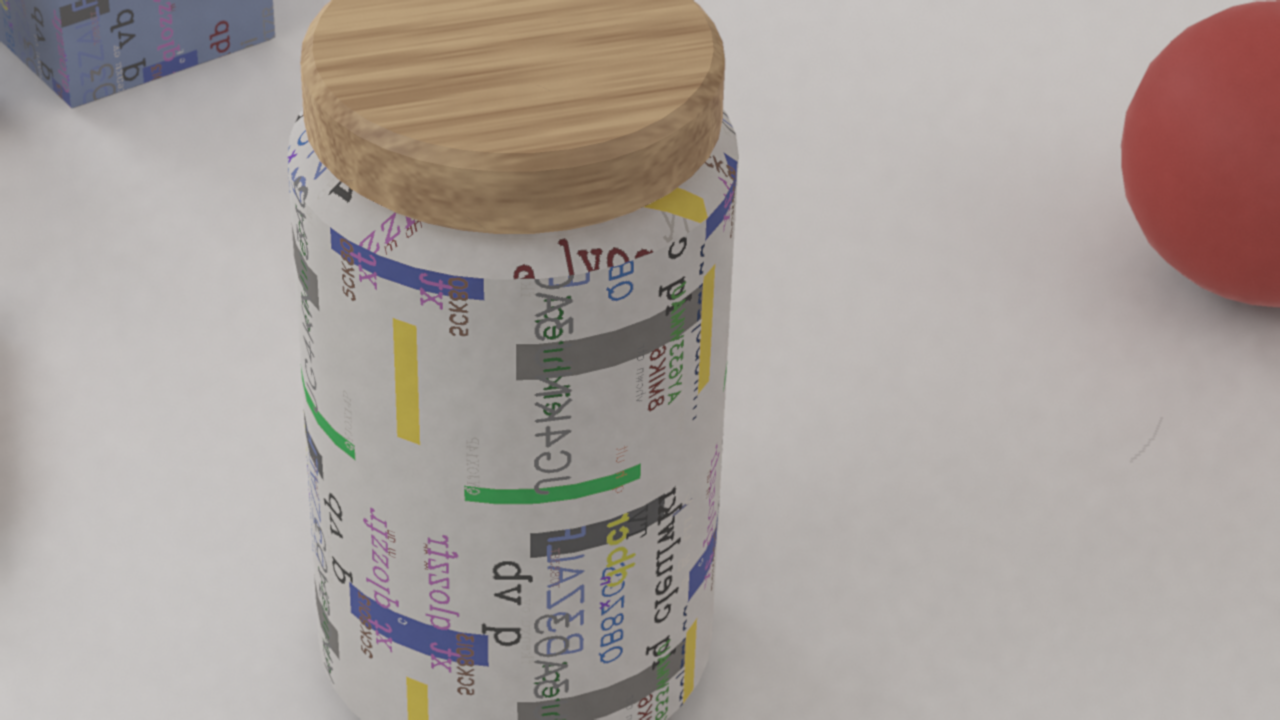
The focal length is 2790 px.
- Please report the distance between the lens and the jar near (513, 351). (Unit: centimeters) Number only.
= 43.7
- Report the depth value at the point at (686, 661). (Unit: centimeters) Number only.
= 50.3
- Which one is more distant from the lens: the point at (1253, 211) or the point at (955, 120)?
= point at (955, 120)
